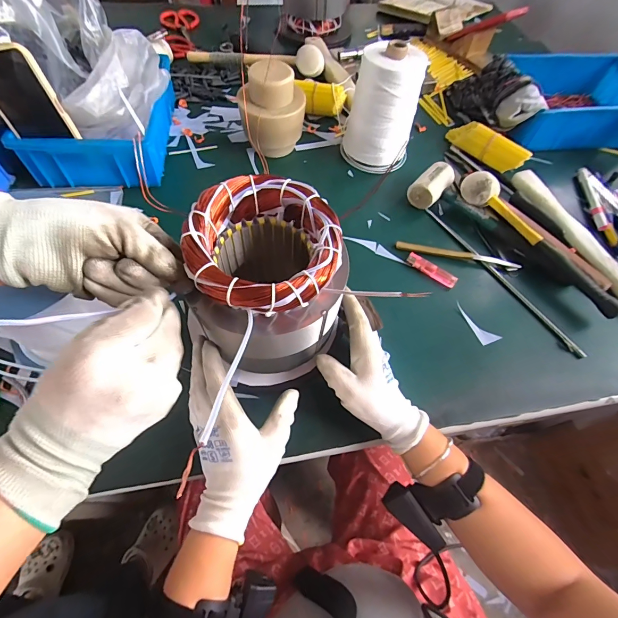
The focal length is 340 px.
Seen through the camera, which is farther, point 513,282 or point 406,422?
point 513,282

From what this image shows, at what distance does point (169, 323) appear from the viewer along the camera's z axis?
24.5 centimetres

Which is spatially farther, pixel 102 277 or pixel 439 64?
pixel 439 64

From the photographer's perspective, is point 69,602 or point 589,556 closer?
point 69,602

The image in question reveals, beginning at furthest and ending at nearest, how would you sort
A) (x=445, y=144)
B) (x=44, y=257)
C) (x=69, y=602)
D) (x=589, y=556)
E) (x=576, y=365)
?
(x=589, y=556) > (x=445, y=144) > (x=69, y=602) > (x=576, y=365) > (x=44, y=257)

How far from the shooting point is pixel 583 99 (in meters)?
0.75

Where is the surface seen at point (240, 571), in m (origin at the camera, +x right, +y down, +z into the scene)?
(-0.097, 0.374, 0.483)

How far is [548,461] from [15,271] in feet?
4.32

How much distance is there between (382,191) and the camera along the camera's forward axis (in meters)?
0.60

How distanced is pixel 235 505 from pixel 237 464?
39mm

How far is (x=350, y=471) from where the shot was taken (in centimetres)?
64.1

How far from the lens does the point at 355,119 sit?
58.1 centimetres

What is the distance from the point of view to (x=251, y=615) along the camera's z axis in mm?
311

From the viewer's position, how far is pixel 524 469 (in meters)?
1.10

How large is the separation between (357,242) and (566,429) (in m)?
0.89

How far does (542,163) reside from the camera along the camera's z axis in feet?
2.15

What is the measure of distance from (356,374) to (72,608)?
0.58 m

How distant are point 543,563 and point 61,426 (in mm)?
417

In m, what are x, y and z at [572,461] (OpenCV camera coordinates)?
(0.743, 0.429, 0.956)

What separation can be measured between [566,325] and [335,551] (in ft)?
1.52

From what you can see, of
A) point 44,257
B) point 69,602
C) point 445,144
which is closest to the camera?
point 44,257

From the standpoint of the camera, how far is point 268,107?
0.55 meters

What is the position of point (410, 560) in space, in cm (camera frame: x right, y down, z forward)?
(14.6, 36.1, 48.7)
